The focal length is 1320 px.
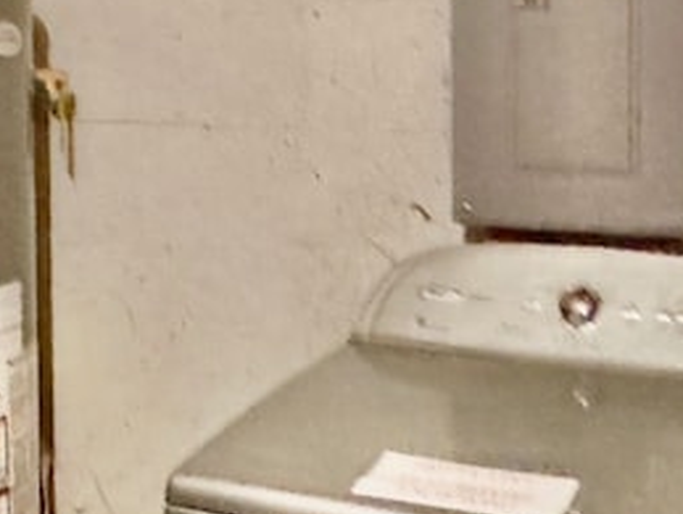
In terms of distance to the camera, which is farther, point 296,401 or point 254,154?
point 254,154

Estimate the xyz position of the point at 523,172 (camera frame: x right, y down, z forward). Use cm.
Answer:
(19, -9, 141)

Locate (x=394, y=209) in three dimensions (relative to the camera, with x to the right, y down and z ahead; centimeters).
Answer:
(6, -6, 157)

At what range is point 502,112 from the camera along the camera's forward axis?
1404 millimetres

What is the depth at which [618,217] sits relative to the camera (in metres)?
1.37

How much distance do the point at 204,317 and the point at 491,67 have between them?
0.55 meters

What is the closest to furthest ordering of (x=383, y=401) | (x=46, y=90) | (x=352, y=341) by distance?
(x=383, y=401), (x=352, y=341), (x=46, y=90)

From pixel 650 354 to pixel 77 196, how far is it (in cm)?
84

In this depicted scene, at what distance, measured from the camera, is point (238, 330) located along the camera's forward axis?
1704 mm

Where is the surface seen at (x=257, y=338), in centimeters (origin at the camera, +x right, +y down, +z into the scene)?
(-11, 10, 169)

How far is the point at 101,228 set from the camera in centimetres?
178

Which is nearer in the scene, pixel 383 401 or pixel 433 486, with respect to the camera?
pixel 433 486

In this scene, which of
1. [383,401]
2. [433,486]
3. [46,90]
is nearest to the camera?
[433,486]

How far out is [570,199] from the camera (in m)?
1.39

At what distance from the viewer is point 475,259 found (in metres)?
1.41

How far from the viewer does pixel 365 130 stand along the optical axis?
1.57m

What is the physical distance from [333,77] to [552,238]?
13.0 inches

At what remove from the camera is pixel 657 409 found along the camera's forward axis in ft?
3.89

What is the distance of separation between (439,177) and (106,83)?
1.61 feet

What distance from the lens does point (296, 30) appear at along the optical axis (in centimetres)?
159

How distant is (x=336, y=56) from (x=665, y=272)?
48cm

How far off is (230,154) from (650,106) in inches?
22.0

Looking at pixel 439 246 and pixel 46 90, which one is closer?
pixel 439 246
